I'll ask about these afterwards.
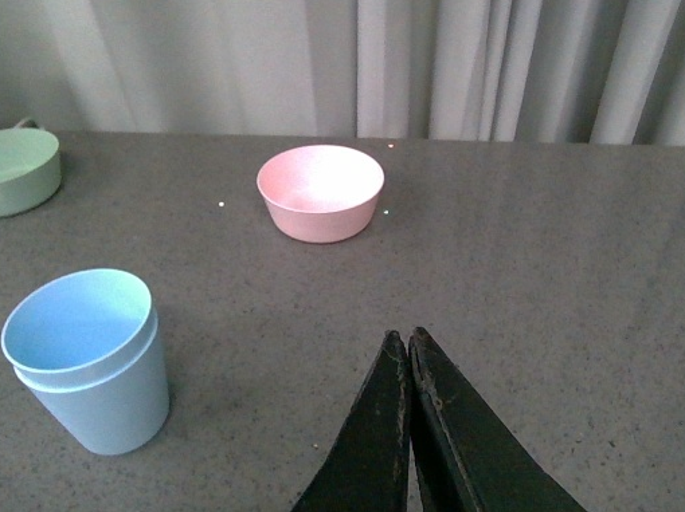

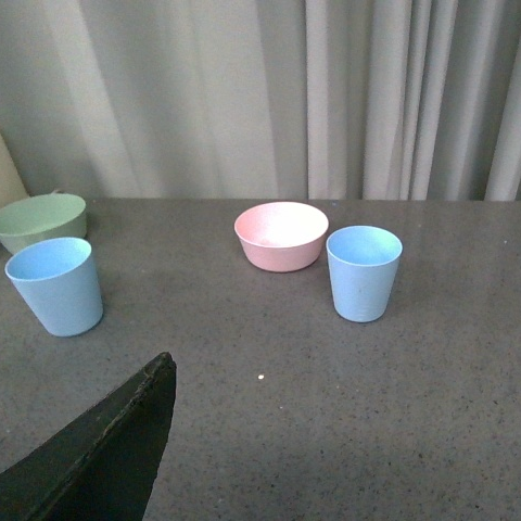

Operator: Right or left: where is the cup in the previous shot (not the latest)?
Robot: left
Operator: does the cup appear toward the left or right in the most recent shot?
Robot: right
